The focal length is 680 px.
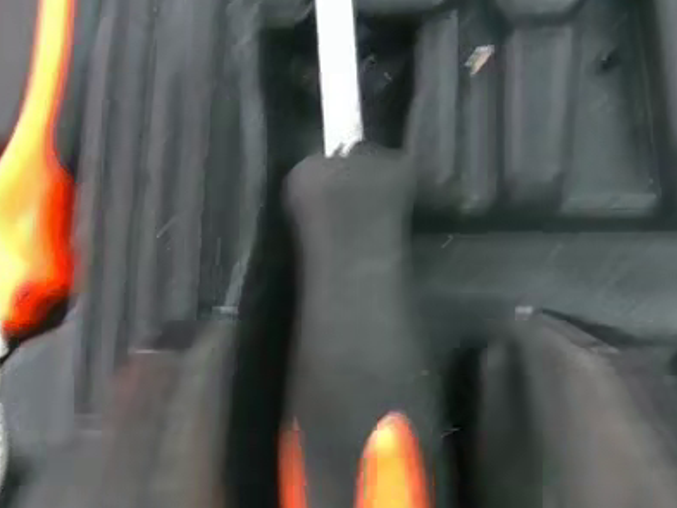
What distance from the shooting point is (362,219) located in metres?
0.09

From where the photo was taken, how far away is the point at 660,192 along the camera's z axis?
10.6 centimetres

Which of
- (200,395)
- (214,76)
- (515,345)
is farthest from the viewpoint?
(214,76)

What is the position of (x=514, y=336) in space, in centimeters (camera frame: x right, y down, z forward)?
(2.4, 1.1, 9.2)

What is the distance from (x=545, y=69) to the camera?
0.357ft

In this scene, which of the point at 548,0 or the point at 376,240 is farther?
the point at 548,0

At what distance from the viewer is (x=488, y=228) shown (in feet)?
0.37

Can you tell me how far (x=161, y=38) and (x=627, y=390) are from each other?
87 mm

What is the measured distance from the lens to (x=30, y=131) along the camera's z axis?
0.12m

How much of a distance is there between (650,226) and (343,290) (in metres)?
0.06

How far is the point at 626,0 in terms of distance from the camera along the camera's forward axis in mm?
112

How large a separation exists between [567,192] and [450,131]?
0.068 ft

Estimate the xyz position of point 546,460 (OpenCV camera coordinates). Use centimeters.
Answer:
(2.6, 2.6, 8.3)

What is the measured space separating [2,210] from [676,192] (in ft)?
0.35

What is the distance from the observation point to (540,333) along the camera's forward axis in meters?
0.09

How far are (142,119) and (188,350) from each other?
4.8cm

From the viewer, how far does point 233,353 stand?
83mm

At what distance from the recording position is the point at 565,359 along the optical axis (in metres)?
0.08

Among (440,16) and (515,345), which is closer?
(515,345)

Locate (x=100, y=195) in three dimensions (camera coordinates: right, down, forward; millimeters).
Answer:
(-38, -9, 108)

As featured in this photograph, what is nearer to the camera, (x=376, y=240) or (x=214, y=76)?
(x=376, y=240)

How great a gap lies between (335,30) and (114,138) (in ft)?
0.13

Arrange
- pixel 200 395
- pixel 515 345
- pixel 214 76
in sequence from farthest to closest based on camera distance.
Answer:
pixel 214 76
pixel 515 345
pixel 200 395
